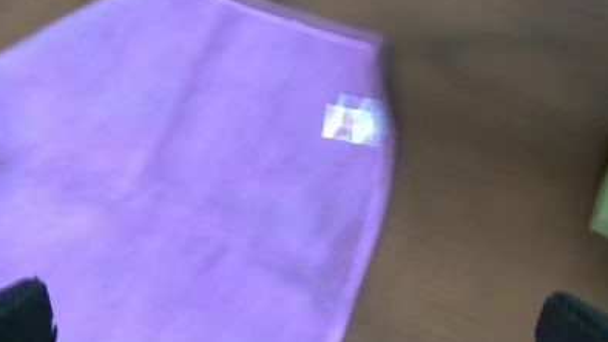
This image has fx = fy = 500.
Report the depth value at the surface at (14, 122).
30.0 cm

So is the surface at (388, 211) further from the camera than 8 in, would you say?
yep

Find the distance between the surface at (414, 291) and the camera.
29.1 cm

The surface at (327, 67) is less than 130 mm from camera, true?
nope

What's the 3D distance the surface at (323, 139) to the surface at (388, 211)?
5.8 cm

